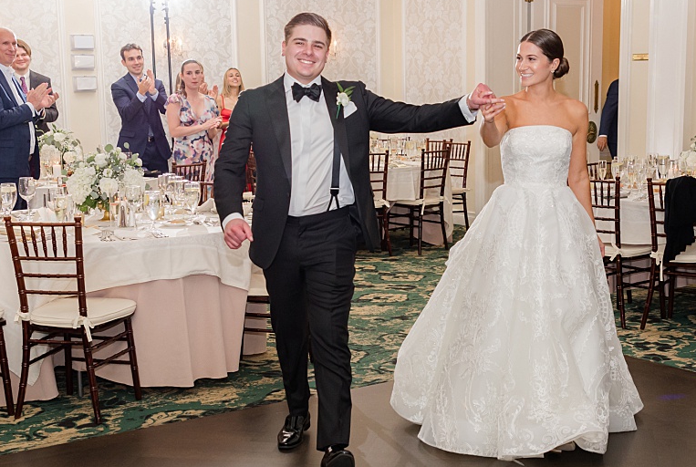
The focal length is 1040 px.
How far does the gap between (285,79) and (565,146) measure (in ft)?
4.13

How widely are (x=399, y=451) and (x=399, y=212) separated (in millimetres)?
5927

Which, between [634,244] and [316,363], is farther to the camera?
[634,244]

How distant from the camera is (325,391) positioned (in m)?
4.11

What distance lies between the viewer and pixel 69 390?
552cm

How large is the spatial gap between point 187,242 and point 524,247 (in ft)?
6.13

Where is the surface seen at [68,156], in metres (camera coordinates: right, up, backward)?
(-1.57, 0.43, -6.03)

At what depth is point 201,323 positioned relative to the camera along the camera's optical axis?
554cm

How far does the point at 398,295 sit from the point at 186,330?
2694 millimetres

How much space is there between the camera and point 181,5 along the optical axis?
11.7 metres

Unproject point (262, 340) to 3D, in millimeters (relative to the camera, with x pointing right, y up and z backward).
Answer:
(-494, -625, -6065)

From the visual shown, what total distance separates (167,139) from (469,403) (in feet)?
21.2

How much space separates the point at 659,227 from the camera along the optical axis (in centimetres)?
688

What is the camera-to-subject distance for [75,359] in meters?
5.49

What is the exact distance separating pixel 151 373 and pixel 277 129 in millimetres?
1892

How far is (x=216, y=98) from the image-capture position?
11.8 m

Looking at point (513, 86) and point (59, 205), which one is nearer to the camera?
point (59, 205)

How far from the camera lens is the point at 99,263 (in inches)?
209

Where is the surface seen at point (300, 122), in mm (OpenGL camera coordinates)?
(-183, 436, -4139)

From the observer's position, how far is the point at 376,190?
9651mm

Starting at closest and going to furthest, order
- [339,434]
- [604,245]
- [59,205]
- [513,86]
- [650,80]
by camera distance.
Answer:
[339,434]
[59,205]
[604,245]
[650,80]
[513,86]

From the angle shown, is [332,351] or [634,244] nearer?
[332,351]

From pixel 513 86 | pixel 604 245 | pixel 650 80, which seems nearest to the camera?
pixel 604 245
